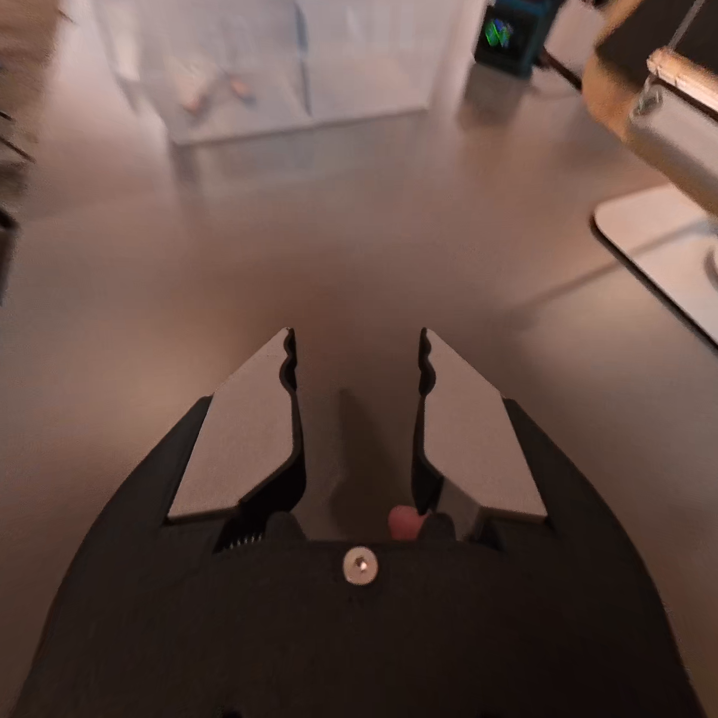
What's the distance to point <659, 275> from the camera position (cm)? 22.8 cm
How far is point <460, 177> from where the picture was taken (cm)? 28.0 cm
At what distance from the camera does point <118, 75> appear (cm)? 23.3 cm
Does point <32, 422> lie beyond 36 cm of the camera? no
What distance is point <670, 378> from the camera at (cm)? 19.3 cm
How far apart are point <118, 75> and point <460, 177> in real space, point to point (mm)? 289 mm
